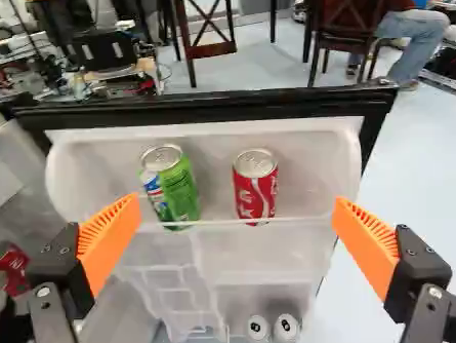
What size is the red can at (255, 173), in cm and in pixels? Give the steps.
Real span ≈ 9.4 cm
Endpoints: (255, 149), (255, 218)
Apparent span = 218 - 149 = 69 px
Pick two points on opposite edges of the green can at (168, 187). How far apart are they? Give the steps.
Real span ≈ 5.7 cm
Endpoints: (148, 193), (194, 181)
Apparent span = √((194 - 148)² + (193 - 181)²) = 48 px
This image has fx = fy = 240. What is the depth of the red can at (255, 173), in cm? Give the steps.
Distance = focal length · real span / apparent span = 240 · 9.4 / 69 = 32.7 cm
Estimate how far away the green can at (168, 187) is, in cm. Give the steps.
Distance = focal length · real span / apparent span = 240 · 5.7 / 48 = 28.5 cm
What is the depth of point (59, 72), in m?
1.904
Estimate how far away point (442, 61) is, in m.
1.899
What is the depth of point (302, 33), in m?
3.183
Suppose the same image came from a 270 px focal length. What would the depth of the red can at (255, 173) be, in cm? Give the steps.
Distance = focal length · real span / apparent span = 270 · 9.4 / 69 = 36.8 cm
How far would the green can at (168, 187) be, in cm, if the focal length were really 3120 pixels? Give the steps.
Distance = focal length · real span / apparent span = 3120 · 5.7 / 48 = 370.5 cm
